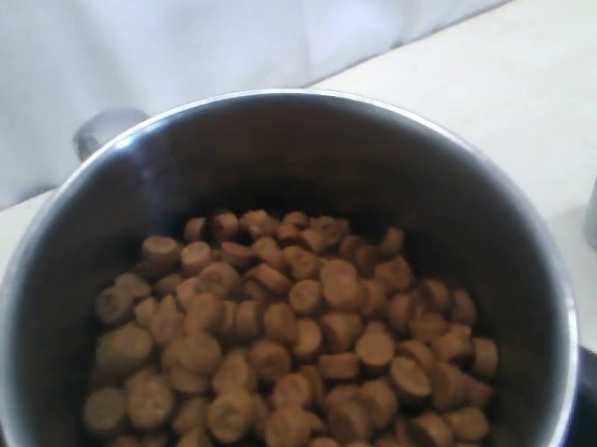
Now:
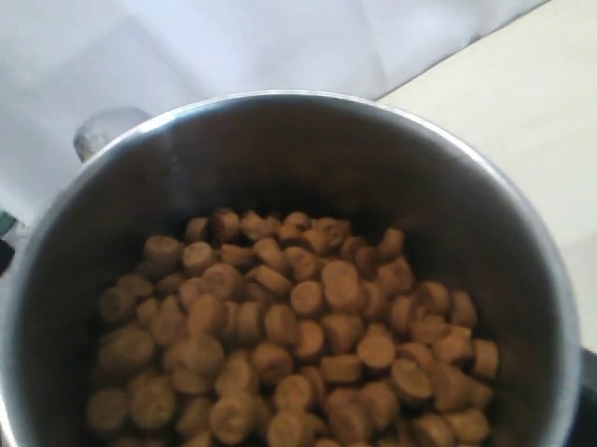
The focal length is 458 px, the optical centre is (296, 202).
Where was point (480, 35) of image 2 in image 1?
[402, 42]
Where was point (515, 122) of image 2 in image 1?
[437, 122]
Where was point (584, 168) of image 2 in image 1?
[508, 166]
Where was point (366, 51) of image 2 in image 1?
[292, 28]
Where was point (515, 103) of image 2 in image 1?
[436, 106]
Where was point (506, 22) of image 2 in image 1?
[423, 36]
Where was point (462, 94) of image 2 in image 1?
[383, 93]
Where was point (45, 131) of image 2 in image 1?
out of view
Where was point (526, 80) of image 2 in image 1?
[445, 87]
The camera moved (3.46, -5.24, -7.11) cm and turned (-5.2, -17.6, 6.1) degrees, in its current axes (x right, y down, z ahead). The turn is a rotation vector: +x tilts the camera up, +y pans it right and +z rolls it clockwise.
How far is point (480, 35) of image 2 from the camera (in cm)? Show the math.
Match in image 1: (402, 42)
Lens distortion: small
Corrected for the turn = (402, 42) rotated by (5.2, 17.6, -6.1) degrees = (551, -52)
Parallax in y = -52 - 35 = -87 px
Pixels from centre = -52 - 202 = -254 px
Depth = (focal length * move down - pixels from centre * move ahead) / parallax = (458 * (-5.24) - (-254) * (-7.11)) / (-87) = (-2399.92 - 1805.94) / (-87) = -4205.86 / (-87) = 48.3 cm
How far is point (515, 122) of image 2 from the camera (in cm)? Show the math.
Match in image 1: (437, 122)
Lens distortion: small
Corrected for the turn = (437, 122) rotated by (5.2, 17.6, -6.1) degrees = (605, 36)
Parallax in x = 605 - 515 = 90 px
Pixels from centre = 605 - 296 = 309 px
Depth = (focal length * move right - pixels from centre * move ahead) / parallax = (458 * 3.46 - 309 * (-7.11)) / 90 = (1584.68 - (-2196.99)) / 90 = 3781.67 / 90 = 42.0 cm
